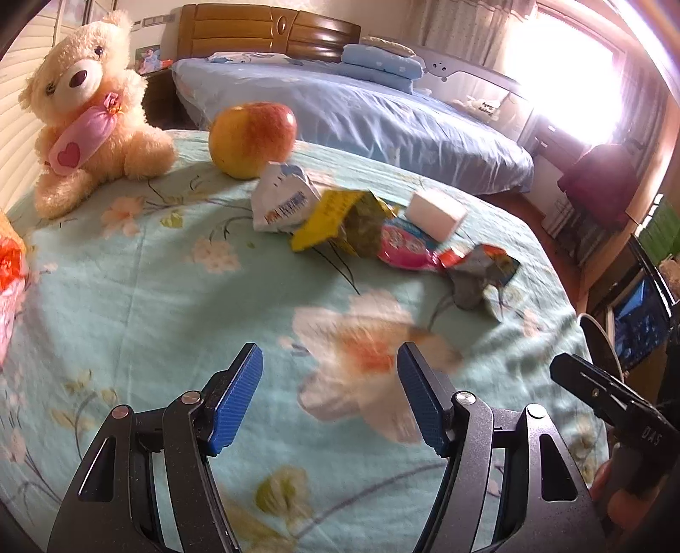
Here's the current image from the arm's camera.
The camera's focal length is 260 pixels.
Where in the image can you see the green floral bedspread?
(x=170, y=306)
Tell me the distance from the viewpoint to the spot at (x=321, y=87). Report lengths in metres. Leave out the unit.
0.401
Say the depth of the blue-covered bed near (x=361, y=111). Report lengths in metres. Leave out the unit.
0.410
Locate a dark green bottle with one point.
not visible
